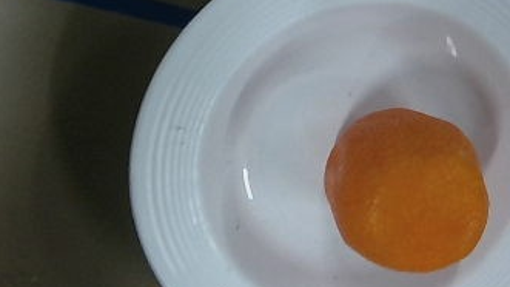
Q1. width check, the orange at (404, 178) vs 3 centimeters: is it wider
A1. Yes.

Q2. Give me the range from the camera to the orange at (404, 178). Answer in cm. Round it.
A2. 30 centimeters.

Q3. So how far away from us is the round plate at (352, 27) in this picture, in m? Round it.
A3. 0.32 meters.

